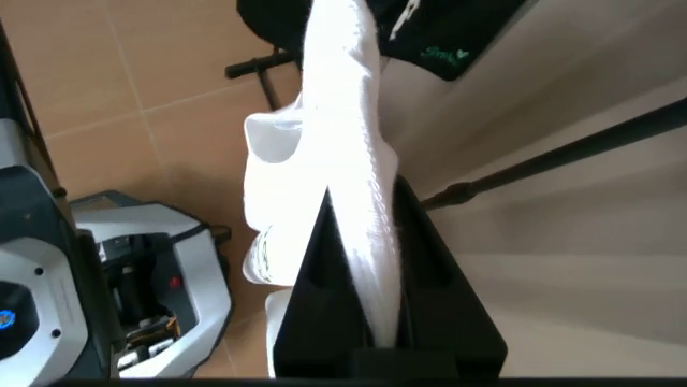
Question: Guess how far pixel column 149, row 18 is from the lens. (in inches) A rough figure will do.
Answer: 49in

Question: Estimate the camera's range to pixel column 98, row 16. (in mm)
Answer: 1198mm

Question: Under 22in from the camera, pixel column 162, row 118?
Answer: no

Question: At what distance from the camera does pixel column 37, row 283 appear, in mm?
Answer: 320mm

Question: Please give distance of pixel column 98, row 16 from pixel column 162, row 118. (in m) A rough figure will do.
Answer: 0.44m

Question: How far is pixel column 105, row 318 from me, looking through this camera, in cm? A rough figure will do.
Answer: 36cm

